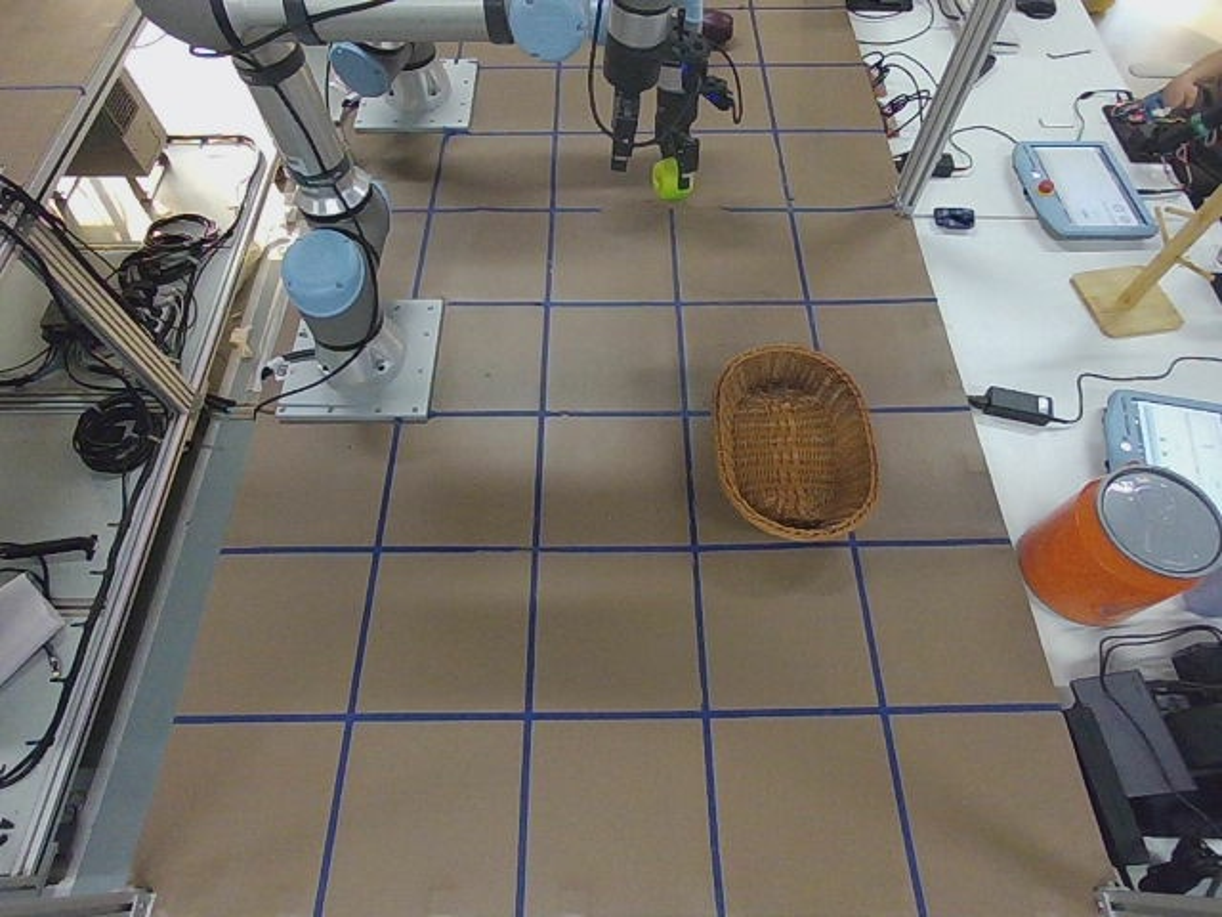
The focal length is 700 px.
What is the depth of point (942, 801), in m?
0.890
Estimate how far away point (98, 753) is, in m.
1.687
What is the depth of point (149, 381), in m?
1.865
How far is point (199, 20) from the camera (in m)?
0.689
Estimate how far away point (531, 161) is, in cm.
150.2
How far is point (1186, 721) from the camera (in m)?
0.921
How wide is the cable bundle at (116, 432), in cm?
22.4
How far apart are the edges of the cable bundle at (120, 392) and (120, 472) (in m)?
0.233
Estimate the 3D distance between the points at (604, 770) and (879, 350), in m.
0.830
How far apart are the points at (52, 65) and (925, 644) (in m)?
2.179
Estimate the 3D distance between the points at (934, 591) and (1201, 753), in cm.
35.6
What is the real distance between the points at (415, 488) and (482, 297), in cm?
40.1
